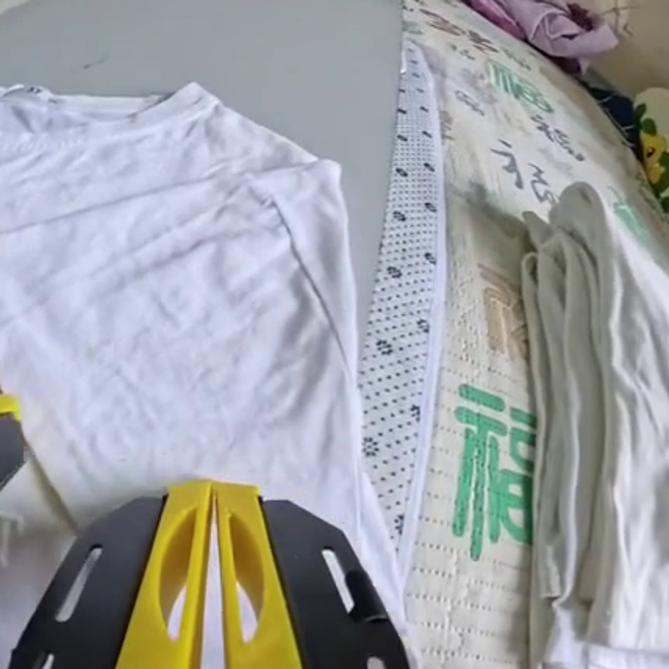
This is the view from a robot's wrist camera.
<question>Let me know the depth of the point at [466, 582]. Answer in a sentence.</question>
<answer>The point at [466, 582] appears at a camera distance of 10.1 inches.</answer>
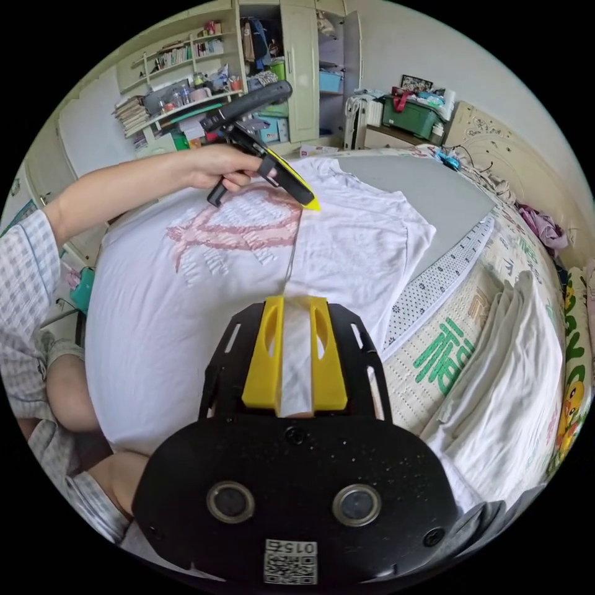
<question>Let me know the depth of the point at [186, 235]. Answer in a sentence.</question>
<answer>The point at [186, 235] appears at a camera distance of 12.3 inches.</answer>
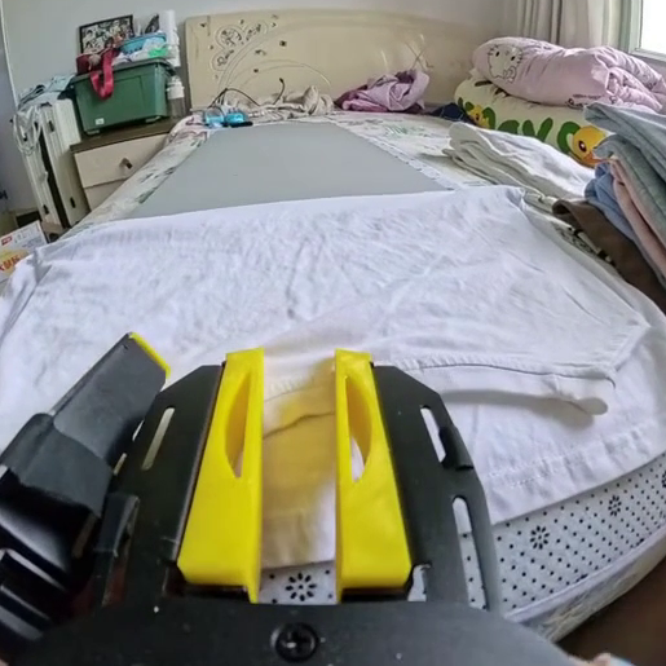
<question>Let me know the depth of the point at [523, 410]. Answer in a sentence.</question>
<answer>The point at [523, 410] appears at a camera distance of 7.7 inches.</answer>
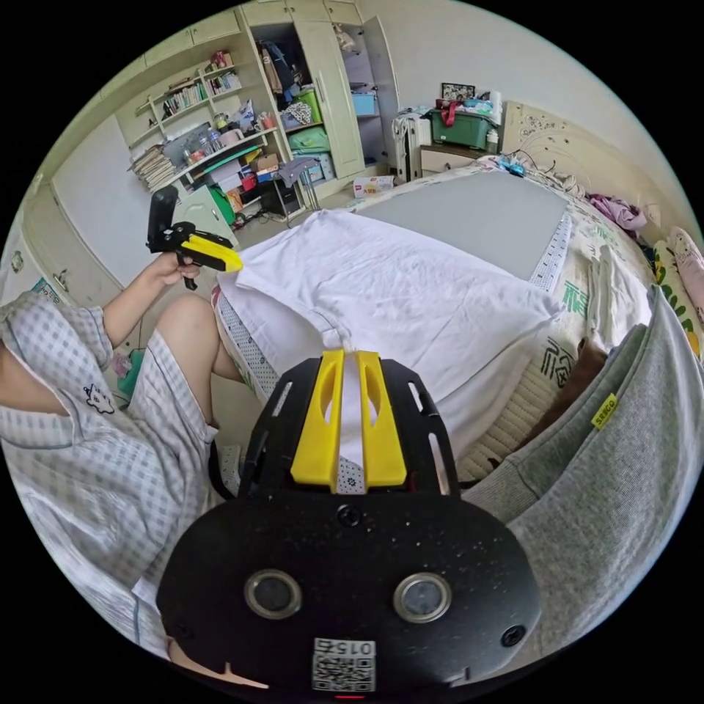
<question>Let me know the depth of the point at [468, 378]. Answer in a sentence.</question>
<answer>The point at [468, 378] appears at a camera distance of 9.7 inches.</answer>
